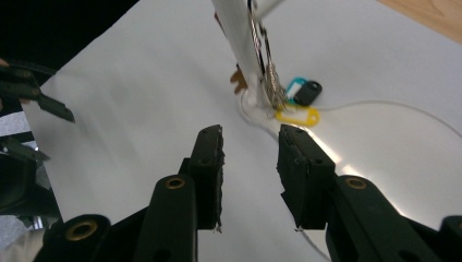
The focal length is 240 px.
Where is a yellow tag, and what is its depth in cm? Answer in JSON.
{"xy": [302, 116], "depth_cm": 26.6}
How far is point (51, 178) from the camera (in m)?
0.356
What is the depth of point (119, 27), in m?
0.422
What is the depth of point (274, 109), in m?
0.272
